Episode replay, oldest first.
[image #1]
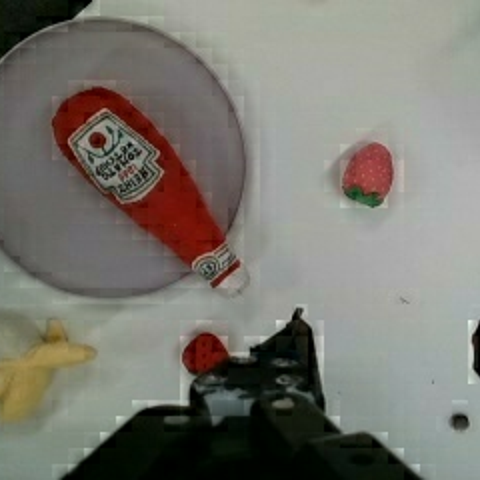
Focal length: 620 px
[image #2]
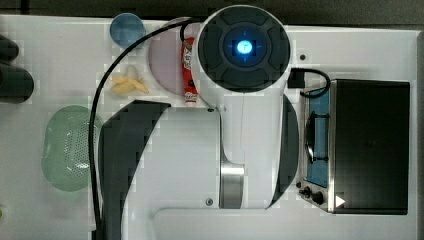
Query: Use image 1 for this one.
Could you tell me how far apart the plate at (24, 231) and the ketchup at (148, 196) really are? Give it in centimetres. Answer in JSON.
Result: {"value_cm": 12.6}
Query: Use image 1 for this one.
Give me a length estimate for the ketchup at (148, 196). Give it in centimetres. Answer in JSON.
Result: {"value_cm": 19.1}
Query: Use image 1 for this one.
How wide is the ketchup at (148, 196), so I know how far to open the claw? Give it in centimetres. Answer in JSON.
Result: {"value_cm": 6.1}
